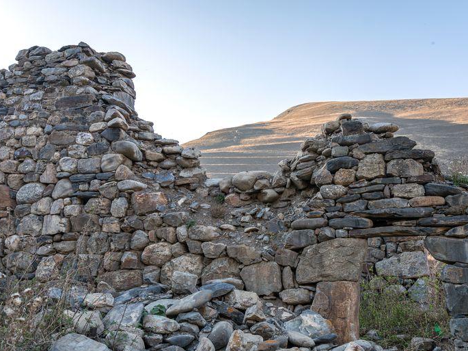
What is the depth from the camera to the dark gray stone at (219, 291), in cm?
452.0
